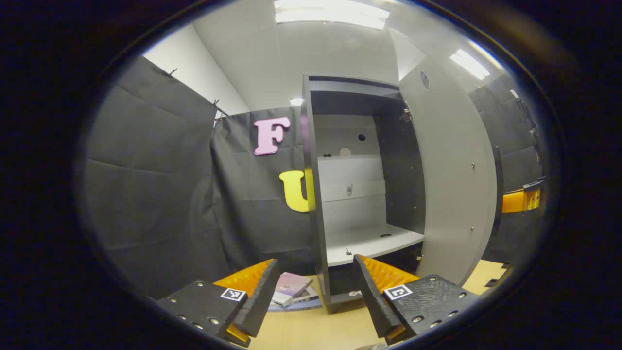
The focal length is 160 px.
Estimate the depth separation of the spot at pixel 396,156 relative to the spot at pixel 341,246. Use a full sentence.
Answer: The offset in depth of the spot at pixel 396,156 relative to the spot at pixel 341,246 is 96mm.
In this picture, how far from the camera is the dark grey cabinet near 315,194? Use a full sentence.
Answer: The dark grey cabinet near 315,194 is at a depth of 367mm.
Is it more than 2000mm from the camera to the spot at pixel 299,188? Reply YES or NO.
Answer: NO
As seen in the photo, which lies farther from the camera: the spot at pixel 352,127 or the spot at pixel 260,161? Use a full sentence.
Answer: Of the spot at pixel 352,127 and the spot at pixel 260,161, the one farther from the camera is the spot at pixel 260,161.
For this image, determine the depth of the spot at pixel 405,137. Use a full sentence.
Answer: The spot at pixel 405,137 has a depth from the camera of 508mm.
Depth of the spot at pixel 271,92 from the viewer? Use a full sentence.
Answer: The z-distance from the camera to the spot at pixel 271,92 is 2285mm.
What's the spatial distance between the spot at pixel 352,127 and the dark grey cabinet near 315,194? Use a full sentence.
Answer: A straight line from the spot at pixel 352,127 to the dark grey cabinet near 315,194 would be 530mm long.
